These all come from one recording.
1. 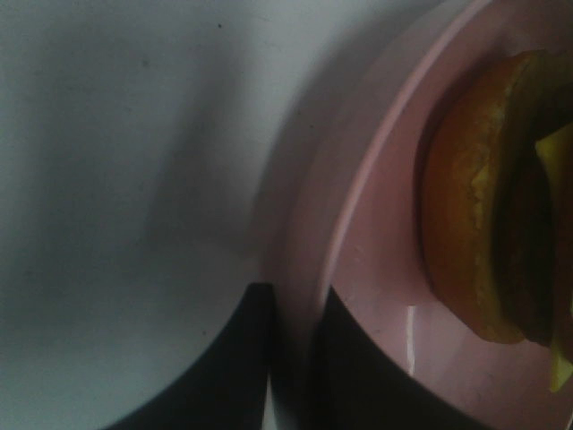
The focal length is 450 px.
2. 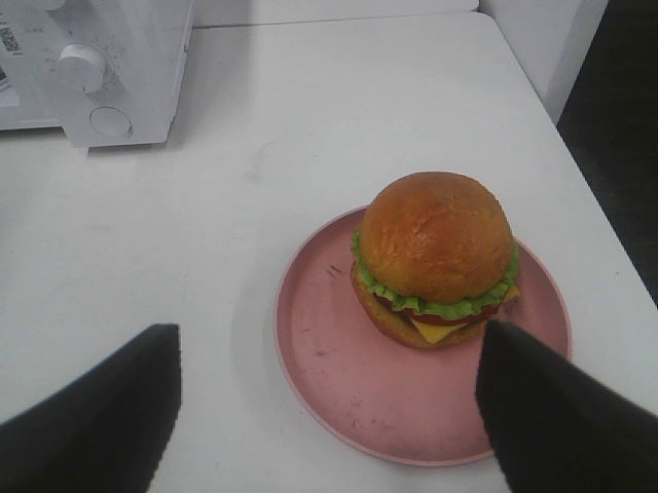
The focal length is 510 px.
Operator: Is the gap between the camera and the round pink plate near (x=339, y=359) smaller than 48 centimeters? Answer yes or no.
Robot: yes
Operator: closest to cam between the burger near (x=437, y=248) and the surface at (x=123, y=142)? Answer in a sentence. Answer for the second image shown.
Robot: The nearer one is the burger near (x=437, y=248).
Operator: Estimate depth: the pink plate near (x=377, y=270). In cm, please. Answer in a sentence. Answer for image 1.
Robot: The pink plate near (x=377, y=270) sits about 14.2 centimeters away.
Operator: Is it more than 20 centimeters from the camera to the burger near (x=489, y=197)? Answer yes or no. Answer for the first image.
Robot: no
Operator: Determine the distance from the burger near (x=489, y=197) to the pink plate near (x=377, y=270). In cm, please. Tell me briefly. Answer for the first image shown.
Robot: Best guess: 3.9 centimeters.
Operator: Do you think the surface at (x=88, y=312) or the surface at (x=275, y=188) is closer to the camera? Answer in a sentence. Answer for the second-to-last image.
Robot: Pretty sure it's the surface at (x=88, y=312).
